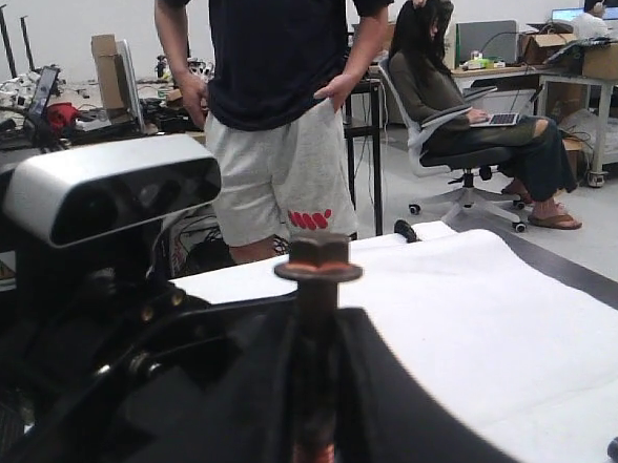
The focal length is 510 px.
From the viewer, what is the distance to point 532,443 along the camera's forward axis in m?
0.410

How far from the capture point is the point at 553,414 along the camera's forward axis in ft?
1.435

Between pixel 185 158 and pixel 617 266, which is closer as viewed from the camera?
pixel 185 158

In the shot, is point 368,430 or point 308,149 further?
point 308,149

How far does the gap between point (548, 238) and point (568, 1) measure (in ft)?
10.248

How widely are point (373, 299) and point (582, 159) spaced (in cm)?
320.8

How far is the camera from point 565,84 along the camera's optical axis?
3.412m

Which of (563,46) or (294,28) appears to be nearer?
(294,28)

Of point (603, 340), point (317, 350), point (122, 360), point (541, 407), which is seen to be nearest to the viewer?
point (317, 350)

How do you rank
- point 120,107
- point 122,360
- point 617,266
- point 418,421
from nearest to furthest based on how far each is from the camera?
point 418,421 → point 122,360 → point 120,107 → point 617,266

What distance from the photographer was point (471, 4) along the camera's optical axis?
14.347 ft

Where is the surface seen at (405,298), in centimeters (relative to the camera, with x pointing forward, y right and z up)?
(63.0, 11.7, -8.1)

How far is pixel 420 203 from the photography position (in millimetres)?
3122

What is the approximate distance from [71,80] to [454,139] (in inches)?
112.11

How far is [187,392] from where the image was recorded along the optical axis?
0.163 meters

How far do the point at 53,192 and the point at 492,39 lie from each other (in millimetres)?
3788

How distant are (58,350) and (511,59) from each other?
12.560 feet

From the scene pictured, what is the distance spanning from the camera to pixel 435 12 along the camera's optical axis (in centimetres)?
229.0

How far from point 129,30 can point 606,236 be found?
11.233 feet

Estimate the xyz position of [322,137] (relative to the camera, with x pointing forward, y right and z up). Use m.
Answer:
(1.381, 0.035, 0.255)

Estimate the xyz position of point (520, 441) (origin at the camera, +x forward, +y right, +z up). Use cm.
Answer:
(41.2, 16.5, -16.3)

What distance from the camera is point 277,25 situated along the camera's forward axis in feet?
4.166

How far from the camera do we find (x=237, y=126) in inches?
54.19
